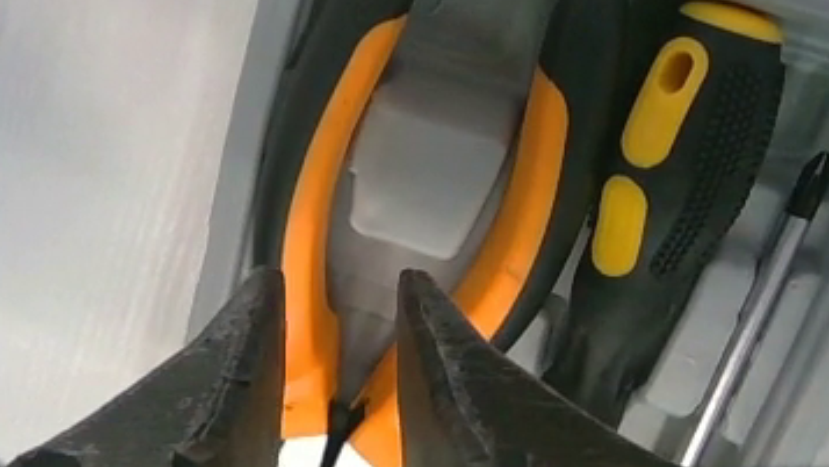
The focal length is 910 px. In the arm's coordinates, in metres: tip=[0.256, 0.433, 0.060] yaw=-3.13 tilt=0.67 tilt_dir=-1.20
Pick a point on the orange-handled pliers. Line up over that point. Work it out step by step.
Orange-handled pliers: at (333, 75)
Going straight down, the gripper lands at: (377, 226)
Error right in the picture: about -0.006 m
Error up in the picture: about 0.031 m
Picture right, in the arm's axes = (cos(yaw), sin(yaw)) = (cos(-3.13), sin(-3.13)) = (-1.000, -0.012)
Picture up, in the arm's axes = (-sin(yaw), cos(yaw)) = (0.012, -1.000)
Move = error right * picture right + error up * picture up = -0.006 * (-1.000, -0.012) + 0.031 * (0.012, -1.000) = (0.006, -0.031) m
Target = tip + move = (0.256, 0.433) + (0.006, -0.031) = (0.262, 0.402) m
Length of the move = sqrt(0.006^2 + (-0.031)^2) = 0.032 m
Lined up before the move (within 0.02 m)? 0.032 >= 0.02, so no
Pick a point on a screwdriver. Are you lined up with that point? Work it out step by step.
Screwdriver: at (683, 159)
Going straight down, the gripper lands at: (377, 226)
Error right in the picture: about 0.053 m
Error up in the picture: about 0.019 m
Picture right, in the arm's axes = (cos(yaw), sin(yaw)) = (cos(-3.13), sin(-3.13)) = (-1.000, -0.012)
Picture up, in the arm's axes = (-sin(yaw), cos(yaw)) = (0.012, -1.000)
Move = error right * picture right + error up * picture up = 0.053 * (-1.000, -0.012) + 0.019 * (0.012, -1.000) = (-0.053, -0.020) m
Target = tip + move = (0.256, 0.433) + (-0.053, -0.020) = (0.203, 0.413) m
Length of the move = sqrt((-0.053)^2 + (-0.020)^2) = 0.057 m
Lined up (within 0.02 m)? 0.057 >= 0.02, so no
